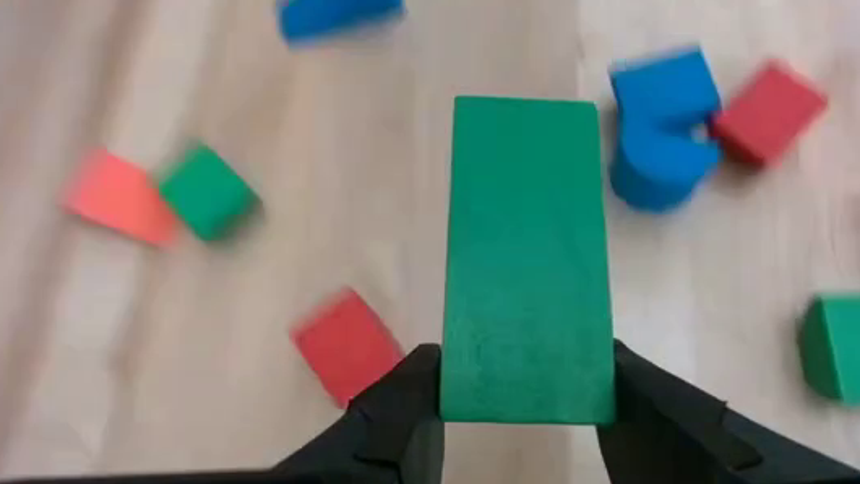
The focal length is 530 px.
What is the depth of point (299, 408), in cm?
21.0
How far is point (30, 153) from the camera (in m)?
0.262
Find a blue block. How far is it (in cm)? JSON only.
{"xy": [331, 5], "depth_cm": 25.7}
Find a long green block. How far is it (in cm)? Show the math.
Location: (526, 340)
Opposite edges: (448, 260), (606, 260)
Apparent span = 606 - 448 = 158 px
Actual span ≈ 2.9 cm
Distance = focal length · actual span / apparent span = 530 · 2.9 / 158 = 9.7 cm
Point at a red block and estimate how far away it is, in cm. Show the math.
Location: (765, 119)
Opposite edges: (731, 155), (801, 78)
Apparent span = √((801 - 731)² + (155 - 78)²) = 104 px
Actual span ≈ 4.0 cm
Distance = focal length · actual span / apparent span = 530 · 4.0 / 104 = 20.4 cm
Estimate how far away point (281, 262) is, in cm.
23.1
